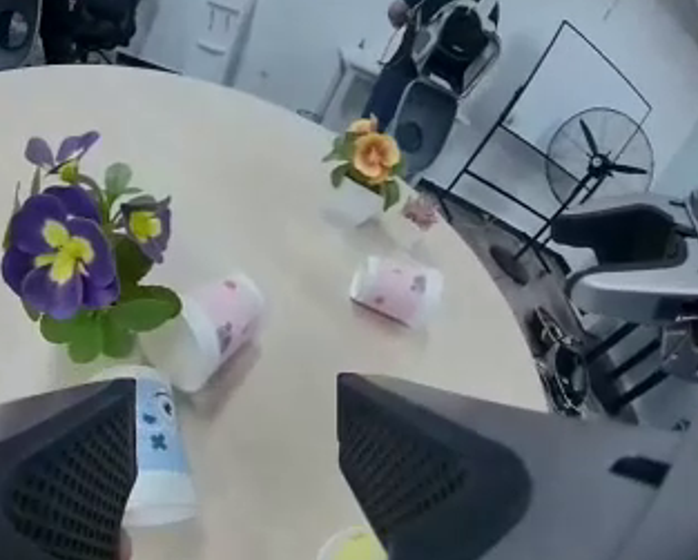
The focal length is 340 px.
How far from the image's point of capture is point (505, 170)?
9.107ft

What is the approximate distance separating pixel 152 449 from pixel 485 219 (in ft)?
11.168

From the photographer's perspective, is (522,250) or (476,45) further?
(522,250)

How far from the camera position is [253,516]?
210mm

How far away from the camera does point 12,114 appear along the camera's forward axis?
26.5 centimetres

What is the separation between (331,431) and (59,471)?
0.832 feet

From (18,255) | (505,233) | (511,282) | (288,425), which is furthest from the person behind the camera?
(505,233)

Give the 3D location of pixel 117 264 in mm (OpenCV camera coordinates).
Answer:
(-112, -4, 139)

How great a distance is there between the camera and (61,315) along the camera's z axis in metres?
0.114

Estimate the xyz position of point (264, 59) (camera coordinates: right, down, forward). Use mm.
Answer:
(-538, -1603, 2068)

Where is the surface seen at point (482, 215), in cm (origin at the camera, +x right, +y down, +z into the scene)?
(124.4, -55.7, 314.2)

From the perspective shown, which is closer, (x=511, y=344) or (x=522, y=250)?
(x=511, y=344)

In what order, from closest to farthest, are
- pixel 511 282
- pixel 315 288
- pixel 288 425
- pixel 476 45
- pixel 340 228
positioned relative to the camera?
pixel 288 425 → pixel 315 288 → pixel 340 228 → pixel 476 45 → pixel 511 282

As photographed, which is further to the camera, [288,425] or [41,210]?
[288,425]

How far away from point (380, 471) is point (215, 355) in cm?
16.0

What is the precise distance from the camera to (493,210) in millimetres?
3121

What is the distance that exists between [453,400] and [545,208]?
11.626 ft

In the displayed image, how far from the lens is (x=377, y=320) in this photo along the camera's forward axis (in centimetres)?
40.1

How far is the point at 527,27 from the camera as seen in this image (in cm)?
205.4

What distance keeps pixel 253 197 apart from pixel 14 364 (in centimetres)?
33.4

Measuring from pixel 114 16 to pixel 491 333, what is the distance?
2.449 meters

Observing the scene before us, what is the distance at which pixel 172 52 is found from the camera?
189.5 cm

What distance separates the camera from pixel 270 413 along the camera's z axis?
26.4 cm
